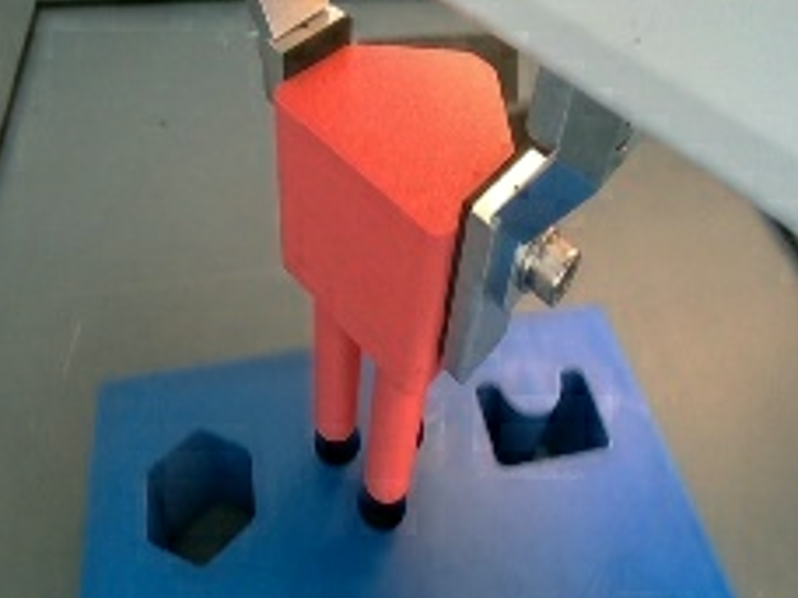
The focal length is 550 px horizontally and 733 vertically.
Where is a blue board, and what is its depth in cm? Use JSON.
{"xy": [551, 578], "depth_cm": 19.7}
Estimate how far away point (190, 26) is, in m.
0.45
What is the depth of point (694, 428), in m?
0.29
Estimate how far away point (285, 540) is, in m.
0.20
